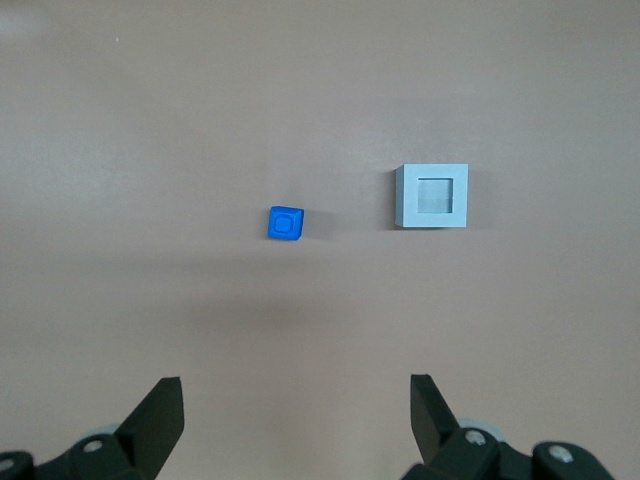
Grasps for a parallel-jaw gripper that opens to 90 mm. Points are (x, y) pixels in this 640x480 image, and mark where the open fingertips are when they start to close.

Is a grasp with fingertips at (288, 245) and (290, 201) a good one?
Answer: Yes

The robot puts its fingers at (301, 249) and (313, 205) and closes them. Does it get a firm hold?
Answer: No

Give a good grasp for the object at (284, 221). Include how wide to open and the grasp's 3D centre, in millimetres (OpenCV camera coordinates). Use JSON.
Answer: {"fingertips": [[264, 220], [308, 225]], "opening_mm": 68, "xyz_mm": [-59, -27, 598]}

